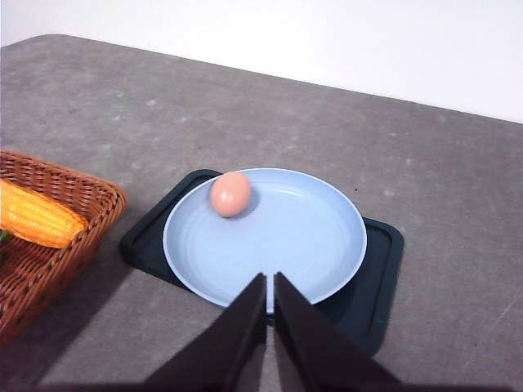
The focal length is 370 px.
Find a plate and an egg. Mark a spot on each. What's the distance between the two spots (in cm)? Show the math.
Plate: pixel (311, 245), depth ≈ 38.3 cm
Egg: pixel (230, 193), depth ≈ 39.2 cm
Difference across the image ≈ 10.1 cm
Depth difference = 39.2 − 38.3 = 0.9 cm
Straight-line distance = √(difference across the image² + depth difference²) = √(10.1² + 0.9²) = 10.1 cm
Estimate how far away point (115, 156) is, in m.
0.509
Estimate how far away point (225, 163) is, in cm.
50.5
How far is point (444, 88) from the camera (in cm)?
64.9
